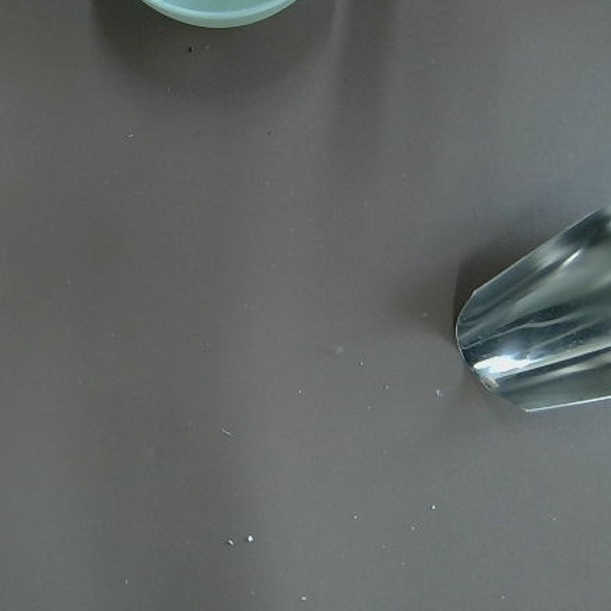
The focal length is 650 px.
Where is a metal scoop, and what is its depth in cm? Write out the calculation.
Position in the image: (580, 306)
Endpoints: (557, 235), (588, 401)
Apparent size = sqrt((588 - 557)^2 + (401 - 235)^2) = 169 px
Physical size: about 8.9 cm
Distance = focal length * physical size / apparent size = 650 * 8.9 / 169 = 34.2 cm
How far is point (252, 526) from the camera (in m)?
0.361
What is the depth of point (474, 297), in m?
0.350
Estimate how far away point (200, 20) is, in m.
0.313
